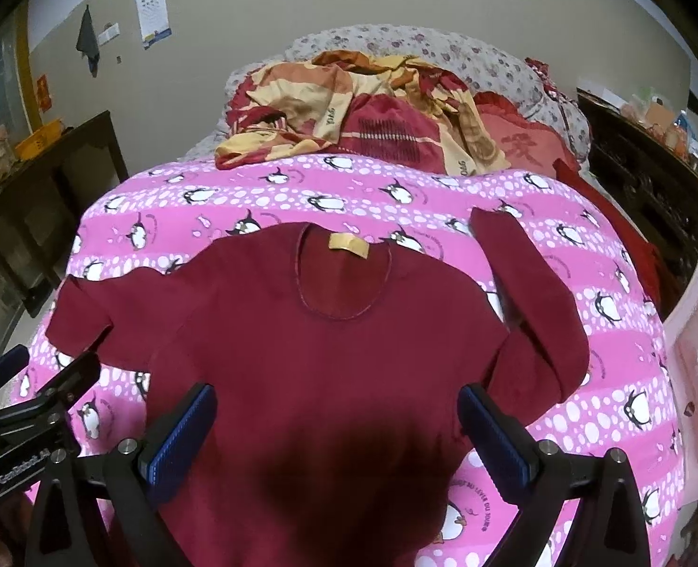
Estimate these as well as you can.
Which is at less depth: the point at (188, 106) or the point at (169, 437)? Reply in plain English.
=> Looking at the point at (188, 106) and the point at (169, 437), the camera sits closer to the point at (169, 437).
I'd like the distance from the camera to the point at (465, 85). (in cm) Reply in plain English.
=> From where the picture was taken, the point at (465, 85) is about 67.0 centimeters away.
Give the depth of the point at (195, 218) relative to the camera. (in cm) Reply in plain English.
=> The point at (195, 218) sits 34.1 centimeters from the camera.
